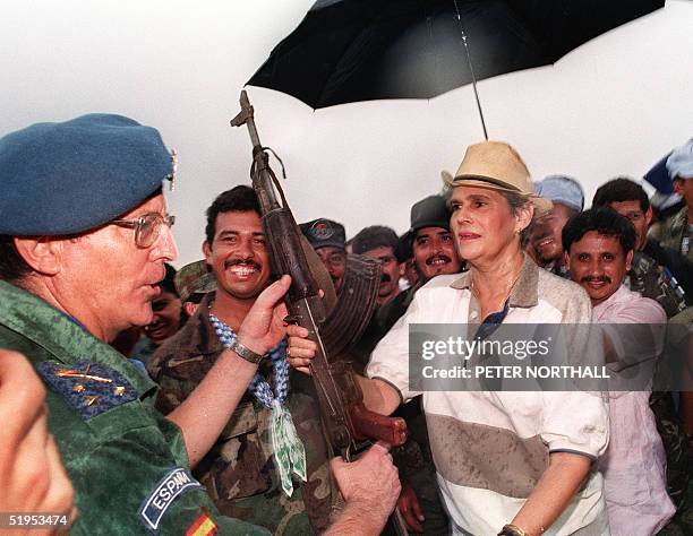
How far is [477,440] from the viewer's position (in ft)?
8.41

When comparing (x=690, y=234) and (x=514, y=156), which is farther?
(x=690, y=234)

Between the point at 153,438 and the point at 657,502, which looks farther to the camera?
the point at 657,502

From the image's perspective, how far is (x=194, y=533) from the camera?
1.36 m

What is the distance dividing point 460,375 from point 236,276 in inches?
41.9

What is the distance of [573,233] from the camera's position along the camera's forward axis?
3.44 m

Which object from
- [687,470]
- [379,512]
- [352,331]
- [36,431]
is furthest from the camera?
[687,470]

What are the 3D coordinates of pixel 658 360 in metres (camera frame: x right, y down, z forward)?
(1.35, 0.40, 3.43)

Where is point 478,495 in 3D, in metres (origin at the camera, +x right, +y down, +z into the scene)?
(0.43, 0.74, 2.58)

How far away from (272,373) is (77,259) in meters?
1.53

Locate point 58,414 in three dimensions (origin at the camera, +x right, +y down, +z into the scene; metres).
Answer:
(-0.48, 0.24, 1.31)

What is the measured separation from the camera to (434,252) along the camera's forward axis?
13.6 ft

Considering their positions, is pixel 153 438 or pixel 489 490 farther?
pixel 489 490

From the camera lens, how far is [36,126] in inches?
66.0

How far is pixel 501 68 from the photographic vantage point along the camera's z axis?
140 inches

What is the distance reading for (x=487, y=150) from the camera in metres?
2.72

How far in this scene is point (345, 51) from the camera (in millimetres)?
3395

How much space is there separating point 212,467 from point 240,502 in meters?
0.17

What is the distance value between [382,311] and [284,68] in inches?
55.9

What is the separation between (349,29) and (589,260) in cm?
141

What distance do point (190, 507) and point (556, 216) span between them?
2707 mm

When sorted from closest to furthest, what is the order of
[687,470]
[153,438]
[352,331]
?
[153,438] → [352,331] → [687,470]

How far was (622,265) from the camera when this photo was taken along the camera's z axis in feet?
11.1
